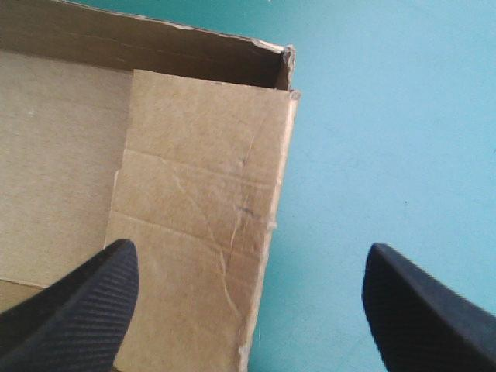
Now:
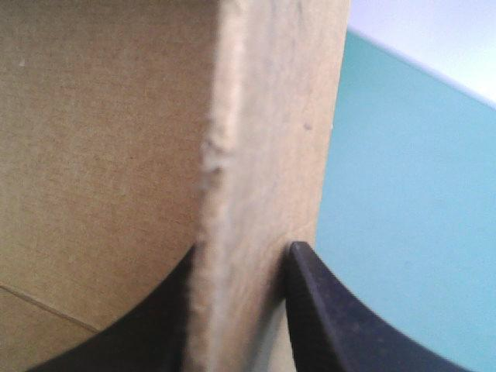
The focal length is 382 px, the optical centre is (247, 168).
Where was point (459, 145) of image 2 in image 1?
[450, 47]
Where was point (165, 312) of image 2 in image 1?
on the gripper
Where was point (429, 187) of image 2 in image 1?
[414, 106]
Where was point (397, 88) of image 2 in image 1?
out of view
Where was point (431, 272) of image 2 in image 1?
[417, 213]
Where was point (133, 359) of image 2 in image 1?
on the gripper
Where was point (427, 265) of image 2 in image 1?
[413, 205]
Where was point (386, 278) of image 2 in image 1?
[364, 227]
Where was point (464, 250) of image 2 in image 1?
[457, 182]
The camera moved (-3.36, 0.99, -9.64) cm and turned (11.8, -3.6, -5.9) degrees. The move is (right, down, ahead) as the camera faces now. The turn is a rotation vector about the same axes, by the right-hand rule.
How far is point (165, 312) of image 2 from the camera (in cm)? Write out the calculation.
Same point in image 1: it moves with the camera, so can't triangulate
Depth by eye ≈ 7.8 cm
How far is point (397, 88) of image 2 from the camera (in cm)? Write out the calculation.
Same point in image 1: out of view, so can't triangulate
Depth by eye ≈ 45.3 cm
